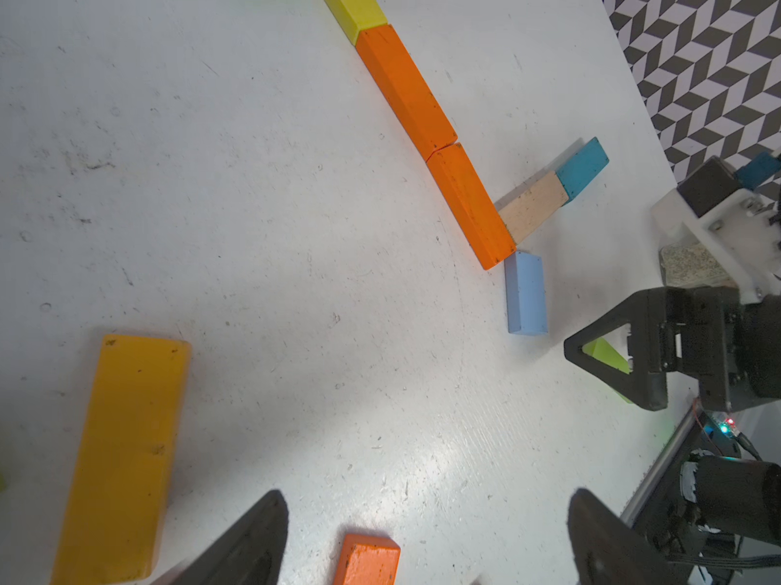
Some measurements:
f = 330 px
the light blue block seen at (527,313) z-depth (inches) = 10.1
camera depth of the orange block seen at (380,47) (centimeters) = 23.0
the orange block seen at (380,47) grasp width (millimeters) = 31
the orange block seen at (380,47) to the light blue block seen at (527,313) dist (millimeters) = 211
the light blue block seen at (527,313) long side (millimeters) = 63
